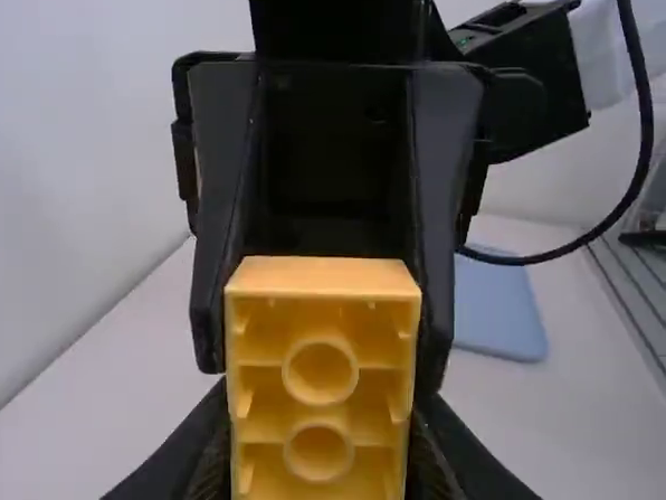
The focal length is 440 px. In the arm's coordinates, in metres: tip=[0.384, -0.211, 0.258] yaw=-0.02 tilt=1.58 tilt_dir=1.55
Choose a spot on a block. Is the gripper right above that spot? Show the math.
Block: at (320, 383)
Spot straight below the gripper: (320, 394)
Error right in the picture ≈ 0.000 m
Error up in the picture ≈ -0.014 m, after correcting for the viewing angle (in raw pixels, the point is above the landing spot)
Picture right, in the arm's axes = (cos(yaw), sin(yaw)) = (cos(-0.02), sin(-0.02)) = (1.000, -0.020)
Picture up, in the arm's axes = (-sin(yaw), cos(yaw)) = (0.020, 1.000)
Move = error right × picture right + error up × picture up = 0.000 × (1.000, -0.020) + (-0.014) × (0.020, 1.000) = (0.000, -0.014) m
New position = tip + move = (0.384, -0.211) + (0.000, -0.014) = (0.384, -0.225) m
Distance to move = √(0.000² + (-0.014)²) = 0.014 m
Lined up (within 0.02 m)? 0.014 < 0.02, so yes
